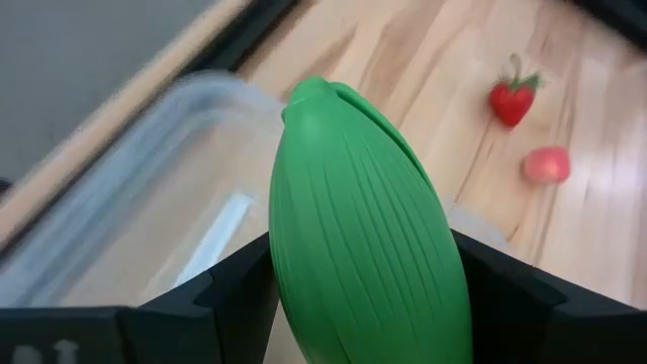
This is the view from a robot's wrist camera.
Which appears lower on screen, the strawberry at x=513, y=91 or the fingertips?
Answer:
The fingertips are lower in the camera image.
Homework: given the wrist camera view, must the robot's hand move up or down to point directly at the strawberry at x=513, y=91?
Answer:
Up.
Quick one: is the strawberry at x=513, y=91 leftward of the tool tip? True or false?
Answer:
False
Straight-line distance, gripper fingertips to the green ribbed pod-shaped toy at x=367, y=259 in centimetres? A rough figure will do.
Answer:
4 cm, roughly.
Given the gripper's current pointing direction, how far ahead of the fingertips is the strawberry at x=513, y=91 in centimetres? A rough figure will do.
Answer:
16 cm or so.
